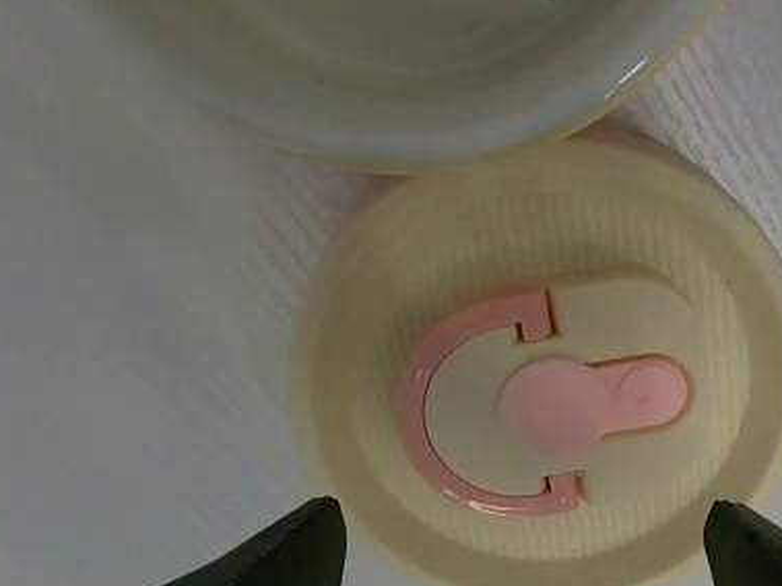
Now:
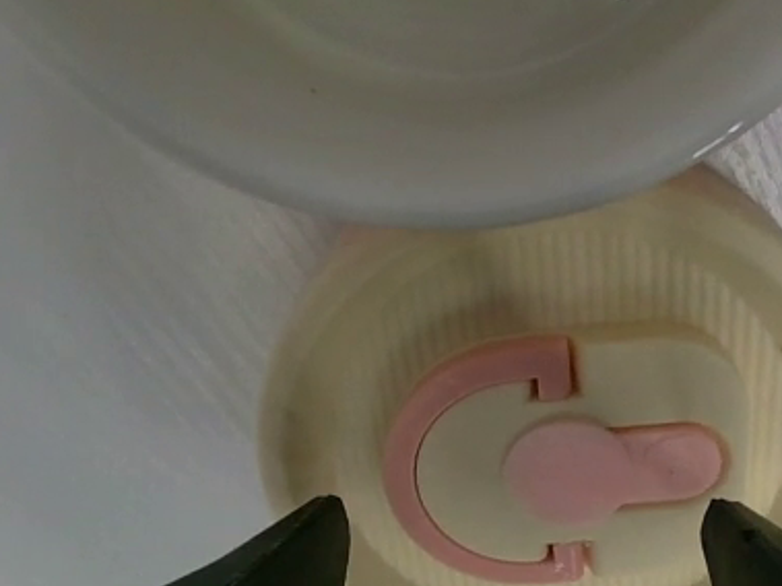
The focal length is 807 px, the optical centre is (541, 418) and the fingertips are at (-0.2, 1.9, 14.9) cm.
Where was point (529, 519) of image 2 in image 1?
[525, 454]
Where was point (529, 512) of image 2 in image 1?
[524, 447]
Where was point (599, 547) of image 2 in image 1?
[589, 477]
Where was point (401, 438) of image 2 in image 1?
[409, 389]
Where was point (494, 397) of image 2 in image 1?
[485, 342]
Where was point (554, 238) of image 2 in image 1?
[524, 201]
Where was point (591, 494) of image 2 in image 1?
[577, 426]
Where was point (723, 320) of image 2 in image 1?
[675, 263]
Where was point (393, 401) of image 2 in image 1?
[400, 356]
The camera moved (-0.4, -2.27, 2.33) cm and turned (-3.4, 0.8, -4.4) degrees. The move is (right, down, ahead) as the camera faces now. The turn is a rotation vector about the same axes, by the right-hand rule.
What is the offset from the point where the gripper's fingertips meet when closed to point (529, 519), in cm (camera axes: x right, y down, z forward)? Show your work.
In image 1: (525, 454)
Lens distortion: small
Without the rotation = (525, 454) rotated by (3.4, -0.8, 4.4) degrees = (513, 404)
Parallax in y = 404 - 519 = -115 px
Pixels from centre = 404 - 418 = -14 px
Depth = (focal length * move down - pixels from centre * move ahead) / parallax = (807 * (-2.27) - (-14) * 2.33) / (-115) = (-1831.89 - (-32.62)) / (-115) = -1799.27 / (-115) = 15.6 cm
Right of the camera = (x - centre x) * depth / focal length = (529 - 541) * 15.6 / 807 = -0.2 cm
Down from the camera = (y - centre y) * depth / focal length = (519 - 418) * 15.6 / 807 = 2.0 cm
Offset = (right, down, depth) - fingertips = (-0.2, 2.0, 15.6) - (-0.2, 1.9, 14.9) = (0.0, 0.1, 0.7) cm
Between the fingers? yes
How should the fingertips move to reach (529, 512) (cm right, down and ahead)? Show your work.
In image 1: (524, 447)
Lens distortion: small
Without the rotation = (524, 447) rotated by (3.4, -0.8, 4.4) degrees = (512, 397)
Parallax in y = 397 - 512 = -115 px
Pixels from centre = 397 - 418 = -21 px
Depth = (focal length * move down - pixels from centre * move ahead) / parallax = (807 * (-2.27) - (-21) * 2.33) / (-115) = (-1831.89 - (-48.93)) / (-115) = -1782.96 / (-115) = 15.5 cm
Right of the camera = (x - centre x) * depth / focal length = (529 - 541) * 15.5 / 807 = -0.2 cm
Down from the camera = (y - centre y) * depth / focal length = (512 - 418) * 15.5 / 807 = 1.8 cm
Offset = (right, down, depth) - fingertips = (-0.2, 1.8, 15.5) - (-0.2, 1.9, 14.9) = (0.0, -0.1, 0.6) cm
Between the fingers? yes
